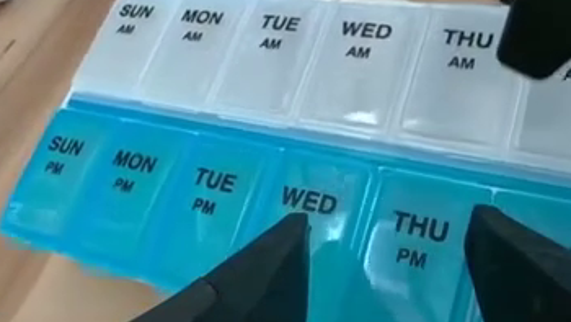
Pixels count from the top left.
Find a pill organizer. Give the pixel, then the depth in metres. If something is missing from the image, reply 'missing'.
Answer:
<361, 74>, 0.139 m
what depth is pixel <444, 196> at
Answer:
The distance from the camera to pixel <444, 196> is 0.118 m.
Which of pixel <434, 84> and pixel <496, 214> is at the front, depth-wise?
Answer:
Between pixel <434, 84> and pixel <496, 214>, the one that comes first in depth is pixel <496, 214>.
